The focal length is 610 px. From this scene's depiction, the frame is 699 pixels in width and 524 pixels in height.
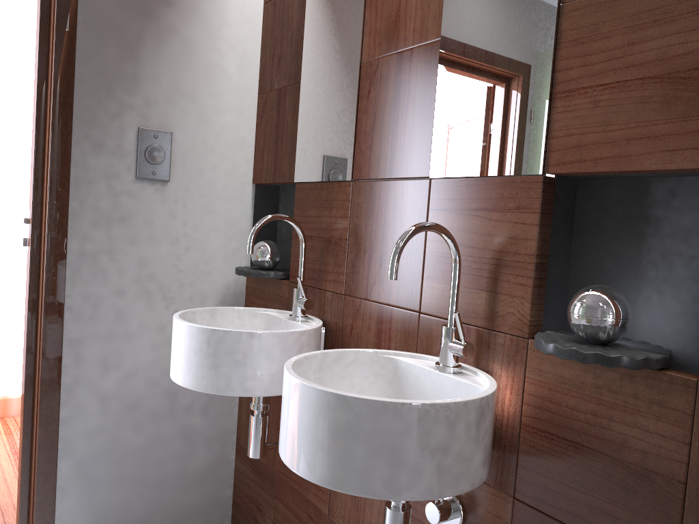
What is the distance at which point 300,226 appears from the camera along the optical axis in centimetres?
177

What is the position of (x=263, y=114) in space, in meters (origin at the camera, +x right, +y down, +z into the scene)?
(-0.30, -0.52, 2.13)

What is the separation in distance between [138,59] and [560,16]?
1.34m

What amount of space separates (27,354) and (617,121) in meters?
1.77

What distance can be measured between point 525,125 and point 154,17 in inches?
52.4

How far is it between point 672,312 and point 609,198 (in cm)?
24

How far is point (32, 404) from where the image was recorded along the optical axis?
75.0 inches

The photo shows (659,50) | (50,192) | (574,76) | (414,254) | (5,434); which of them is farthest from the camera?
(5,434)

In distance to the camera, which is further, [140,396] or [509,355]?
[140,396]

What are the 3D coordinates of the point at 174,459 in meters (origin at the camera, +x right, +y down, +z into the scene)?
(-0.61, 0.69, 2.11)

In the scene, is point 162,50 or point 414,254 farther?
point 162,50

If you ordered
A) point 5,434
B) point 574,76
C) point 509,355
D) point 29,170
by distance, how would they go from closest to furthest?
point 574,76
point 509,355
point 5,434
point 29,170

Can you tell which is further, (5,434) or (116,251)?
(5,434)

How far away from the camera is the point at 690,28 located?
3.09 ft

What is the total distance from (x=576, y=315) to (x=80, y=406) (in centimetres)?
157

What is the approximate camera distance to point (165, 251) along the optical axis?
6.65 ft

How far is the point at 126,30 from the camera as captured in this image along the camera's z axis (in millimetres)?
1893

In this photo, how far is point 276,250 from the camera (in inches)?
79.8

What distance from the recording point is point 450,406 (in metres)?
1.01

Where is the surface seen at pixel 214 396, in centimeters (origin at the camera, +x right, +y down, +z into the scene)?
(-49, 48, 218)

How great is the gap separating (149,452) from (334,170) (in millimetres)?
1154

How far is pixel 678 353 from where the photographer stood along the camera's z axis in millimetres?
1057

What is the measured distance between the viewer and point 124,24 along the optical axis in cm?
189
